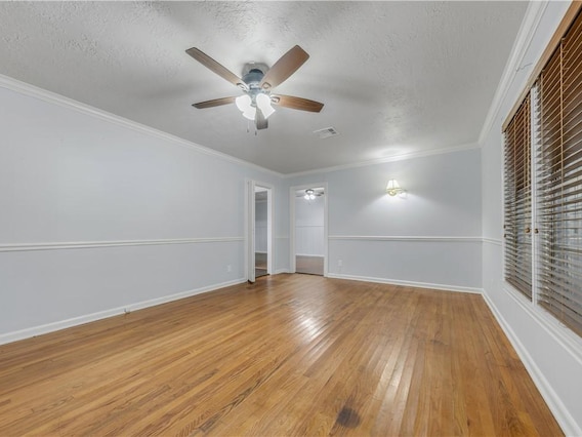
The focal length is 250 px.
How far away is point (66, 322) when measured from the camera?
8.43ft

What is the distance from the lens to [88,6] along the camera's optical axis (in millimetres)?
1535

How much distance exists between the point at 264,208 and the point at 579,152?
9.42 m

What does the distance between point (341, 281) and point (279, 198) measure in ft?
7.78

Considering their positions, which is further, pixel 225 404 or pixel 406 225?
pixel 406 225

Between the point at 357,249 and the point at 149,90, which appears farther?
the point at 357,249

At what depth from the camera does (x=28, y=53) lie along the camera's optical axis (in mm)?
1937

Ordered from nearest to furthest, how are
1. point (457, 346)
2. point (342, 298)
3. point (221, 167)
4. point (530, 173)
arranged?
point (530, 173) → point (457, 346) → point (342, 298) → point (221, 167)

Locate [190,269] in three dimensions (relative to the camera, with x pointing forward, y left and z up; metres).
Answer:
(3.90, 1.60, -0.80)

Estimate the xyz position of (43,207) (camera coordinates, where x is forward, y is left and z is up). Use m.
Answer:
(2.47, 2.51, 0.11)

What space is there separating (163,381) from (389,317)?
2.40 meters

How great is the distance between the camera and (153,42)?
183 cm

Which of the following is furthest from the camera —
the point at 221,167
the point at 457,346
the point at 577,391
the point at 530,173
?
the point at 221,167

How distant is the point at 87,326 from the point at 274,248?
11.8 ft

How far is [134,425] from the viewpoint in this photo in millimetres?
1327

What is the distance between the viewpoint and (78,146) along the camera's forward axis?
107 inches

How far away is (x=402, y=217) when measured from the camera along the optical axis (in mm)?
4663

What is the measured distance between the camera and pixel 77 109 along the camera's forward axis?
270 cm

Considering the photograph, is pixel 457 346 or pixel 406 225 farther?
pixel 406 225

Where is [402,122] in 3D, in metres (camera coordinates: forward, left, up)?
(3.23, -1.43, 1.23)

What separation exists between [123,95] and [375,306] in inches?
153

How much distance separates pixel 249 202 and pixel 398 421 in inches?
161

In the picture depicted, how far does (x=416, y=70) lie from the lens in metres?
2.17
